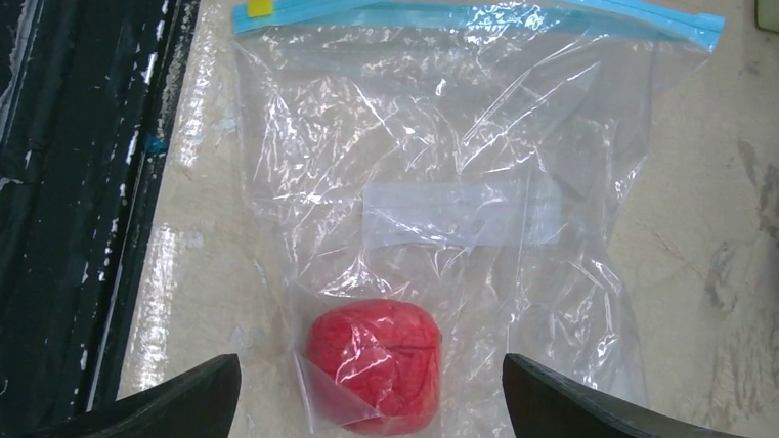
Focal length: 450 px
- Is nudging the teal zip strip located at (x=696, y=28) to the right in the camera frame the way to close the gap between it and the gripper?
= no
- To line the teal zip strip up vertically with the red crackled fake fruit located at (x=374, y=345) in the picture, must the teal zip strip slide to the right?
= no
